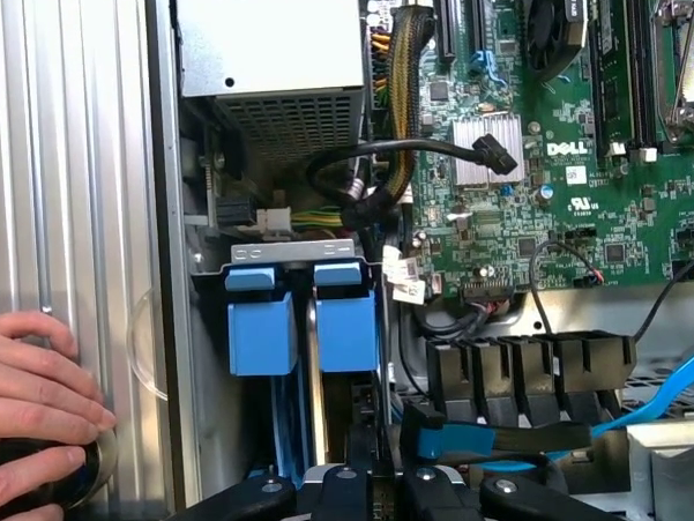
**Question:** Depth of pixel x=110, y=434 from the viewer?
**Answer:** 12.4 inches.

**Question:** Farther one, pixel x=38, y=341 or the black plastic shroud at x=528, y=365?
**Answer:** Pixel x=38, y=341.

**Question:** What's the depth to pixel x=38, y=319?
**Answer:** 12.1 inches.

**Question:** At what distance from the camera does pixel x=658, y=404 appear?
**Answer:** 7.3 inches.

**Question:** What's the straight distance from the black plastic shroud at x=528, y=365 over to pixel x=38, y=319?
**Answer:** 12.4 inches.

**Question:** What is the depth value of pixel x=561, y=178?
**Answer:** 12.0 inches.

**Question:** Kindly provide the distance between pixel x=38, y=341 and pixel x=110, y=434.
**Answer:** 3.3 inches.

